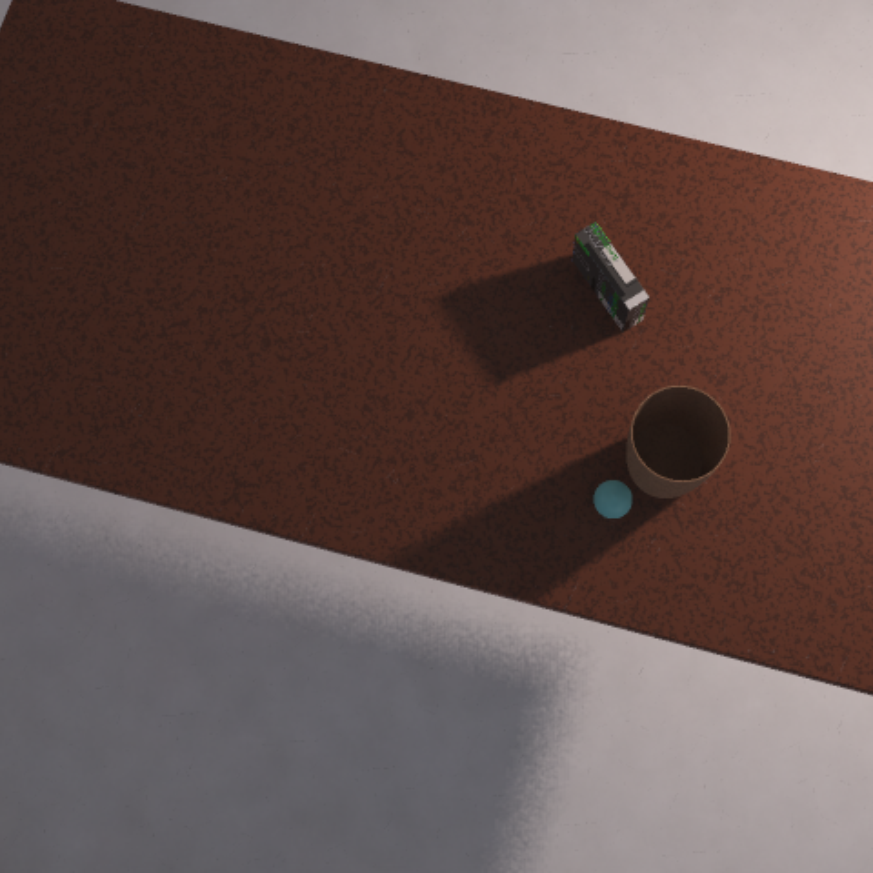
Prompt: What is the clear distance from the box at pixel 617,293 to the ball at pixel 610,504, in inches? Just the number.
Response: 6.6

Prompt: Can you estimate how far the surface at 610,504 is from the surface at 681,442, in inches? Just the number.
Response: 4.4

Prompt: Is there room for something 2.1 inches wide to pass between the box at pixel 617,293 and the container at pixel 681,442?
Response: yes

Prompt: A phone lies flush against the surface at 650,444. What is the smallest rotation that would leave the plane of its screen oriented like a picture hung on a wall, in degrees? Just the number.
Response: 90

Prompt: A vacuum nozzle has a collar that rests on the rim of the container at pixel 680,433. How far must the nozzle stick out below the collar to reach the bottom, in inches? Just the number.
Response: 4.8

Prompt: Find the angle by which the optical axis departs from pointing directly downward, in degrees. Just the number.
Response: 14

